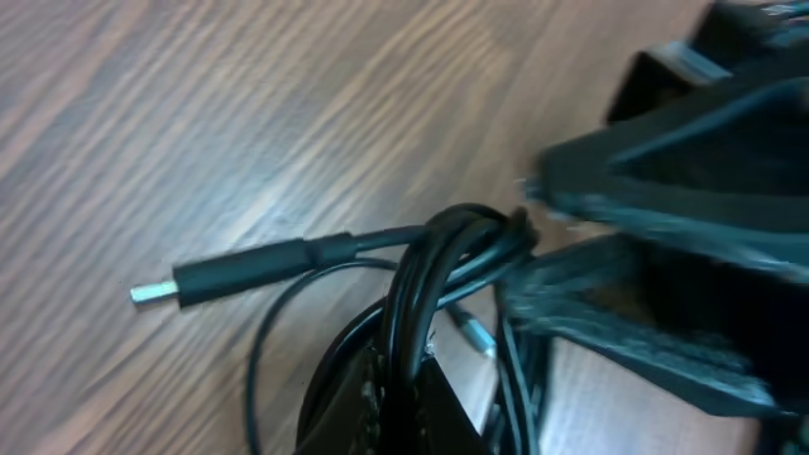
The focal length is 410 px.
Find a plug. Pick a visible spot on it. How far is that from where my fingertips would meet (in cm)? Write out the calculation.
Where the fingertips would meet: at (401, 373), depth ~ 9.5 cm
Plug: at (154, 293), depth ~ 20.0 cm
Forward = object depth - fingertip depth = 20.0 - 9.5 = 10.5 cm
Right of the fingertips ~ -12.2 cm
Down from the fingertips ~ -0.1 cm
Distance = sqrt(forward**2 + right**2 + down**2) = sqrt(10.5**2 + (-12.2)**2 + (-0.1)**2) = 16.1 cm
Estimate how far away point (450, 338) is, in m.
0.239
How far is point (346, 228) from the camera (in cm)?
23.3
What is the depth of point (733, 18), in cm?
14.5
